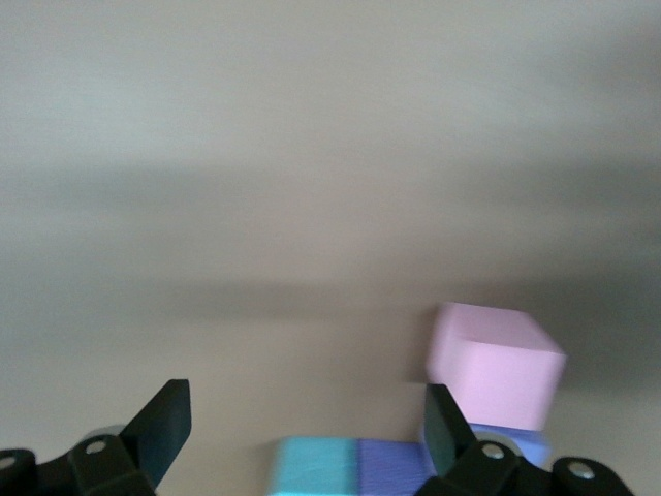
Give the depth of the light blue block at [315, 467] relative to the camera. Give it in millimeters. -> Roughly 320 millimeters.
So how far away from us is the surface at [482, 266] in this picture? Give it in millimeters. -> It's roughly 302 millimeters from the lens.
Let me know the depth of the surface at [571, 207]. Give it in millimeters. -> The camera is 287 millimeters from the surface at [571, 207].
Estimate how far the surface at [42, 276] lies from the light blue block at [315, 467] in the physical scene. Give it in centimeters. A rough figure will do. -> Around 27 centimeters, point to point.
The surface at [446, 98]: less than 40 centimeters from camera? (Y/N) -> Y.
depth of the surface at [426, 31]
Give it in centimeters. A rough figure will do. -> I'd estimate 26 centimeters.
